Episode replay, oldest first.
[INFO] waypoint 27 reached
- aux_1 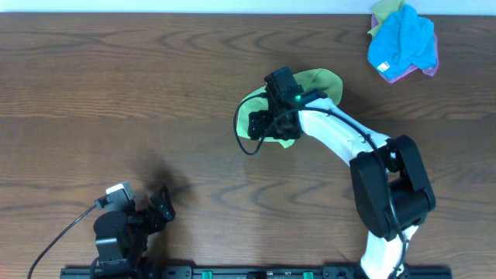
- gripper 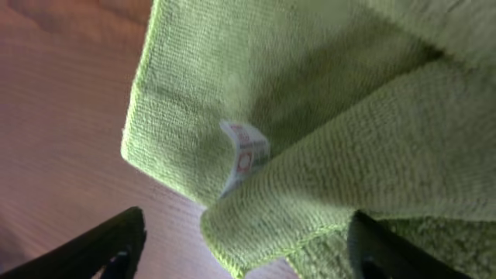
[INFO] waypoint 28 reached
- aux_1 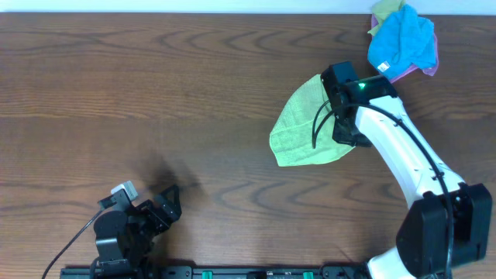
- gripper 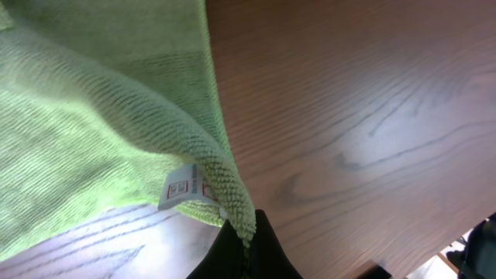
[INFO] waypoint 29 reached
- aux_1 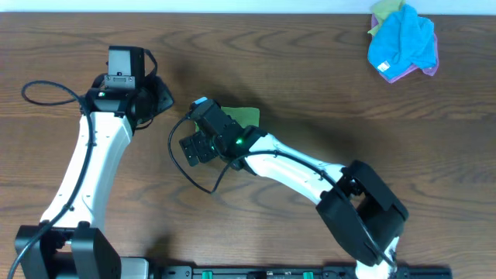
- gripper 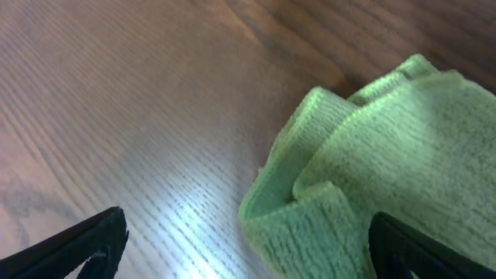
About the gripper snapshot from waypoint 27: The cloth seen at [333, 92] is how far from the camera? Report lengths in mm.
99
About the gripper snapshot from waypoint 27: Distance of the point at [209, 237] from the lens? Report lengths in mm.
102
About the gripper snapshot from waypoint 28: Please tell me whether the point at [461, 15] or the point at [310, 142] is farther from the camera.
point at [461, 15]
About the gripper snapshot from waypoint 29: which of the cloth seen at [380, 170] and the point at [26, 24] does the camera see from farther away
point at [26, 24]
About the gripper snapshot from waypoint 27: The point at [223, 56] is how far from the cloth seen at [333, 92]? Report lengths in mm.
49
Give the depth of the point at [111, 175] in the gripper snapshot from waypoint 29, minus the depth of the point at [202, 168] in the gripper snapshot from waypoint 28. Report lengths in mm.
89
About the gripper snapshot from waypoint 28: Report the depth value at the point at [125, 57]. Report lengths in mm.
175
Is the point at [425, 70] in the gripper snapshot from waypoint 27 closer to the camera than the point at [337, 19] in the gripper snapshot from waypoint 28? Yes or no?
Yes.
